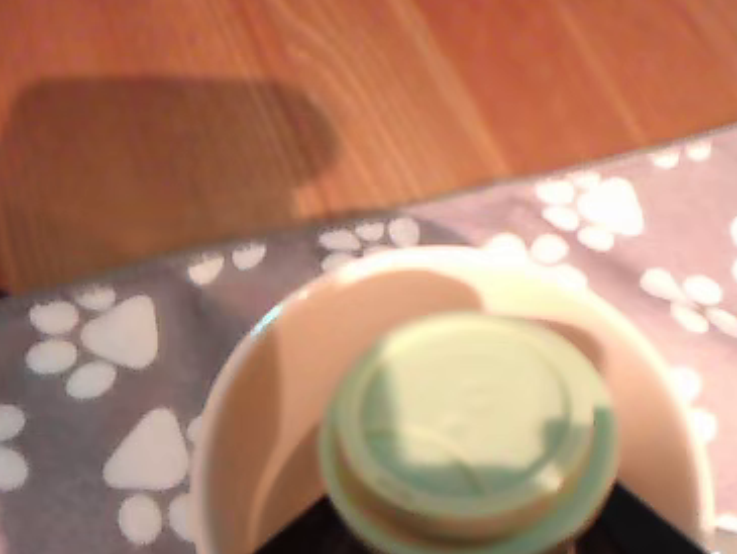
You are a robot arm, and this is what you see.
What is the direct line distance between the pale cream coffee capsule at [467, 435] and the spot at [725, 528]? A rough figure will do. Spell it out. fourteen centimetres
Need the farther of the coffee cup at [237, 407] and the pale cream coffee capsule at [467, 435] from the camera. the coffee cup
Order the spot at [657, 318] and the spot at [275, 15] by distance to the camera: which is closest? the spot at [657, 318]
